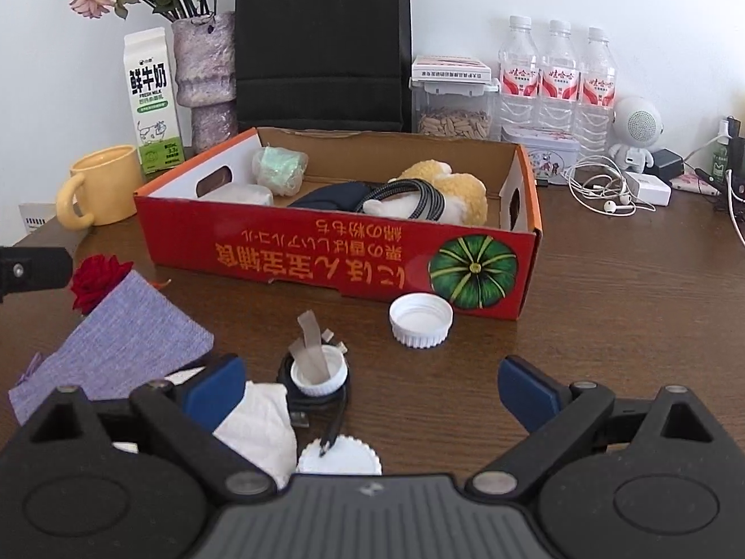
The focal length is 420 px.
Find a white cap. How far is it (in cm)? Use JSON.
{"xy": [420, 313], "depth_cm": 27.5}
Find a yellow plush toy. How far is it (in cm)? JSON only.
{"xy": [454, 188], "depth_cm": 35.5}
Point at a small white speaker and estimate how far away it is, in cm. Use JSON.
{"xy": [635, 129], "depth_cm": 52.1}
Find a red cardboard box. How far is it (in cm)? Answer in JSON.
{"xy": [338, 259], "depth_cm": 29.7}
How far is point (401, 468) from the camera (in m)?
0.191
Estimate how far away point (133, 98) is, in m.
0.543
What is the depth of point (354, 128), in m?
0.578
